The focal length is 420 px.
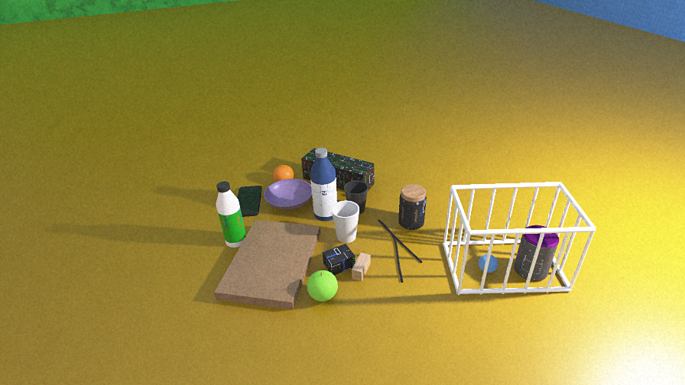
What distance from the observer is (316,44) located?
2.548m

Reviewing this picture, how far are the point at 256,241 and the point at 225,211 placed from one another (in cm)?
11.1

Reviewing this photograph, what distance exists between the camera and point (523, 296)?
0.929 metres

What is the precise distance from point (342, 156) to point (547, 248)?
0.633 m

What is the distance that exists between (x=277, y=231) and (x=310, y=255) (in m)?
0.123

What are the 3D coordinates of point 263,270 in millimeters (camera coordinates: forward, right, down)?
(986, -184, 182)

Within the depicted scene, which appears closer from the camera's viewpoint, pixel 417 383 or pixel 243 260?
pixel 417 383

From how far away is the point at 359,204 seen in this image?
1161mm

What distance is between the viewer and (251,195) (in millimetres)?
1266

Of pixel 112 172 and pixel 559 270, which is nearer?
pixel 559 270

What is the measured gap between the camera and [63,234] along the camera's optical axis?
116.5 centimetres

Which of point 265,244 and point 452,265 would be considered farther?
point 265,244

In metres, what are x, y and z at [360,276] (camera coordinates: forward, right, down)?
(0.973, 0.041, 0.192)

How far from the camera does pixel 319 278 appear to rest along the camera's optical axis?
0.911m

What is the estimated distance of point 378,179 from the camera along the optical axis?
1.329 meters

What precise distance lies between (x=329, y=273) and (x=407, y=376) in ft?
0.862

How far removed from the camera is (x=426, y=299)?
3.053 ft
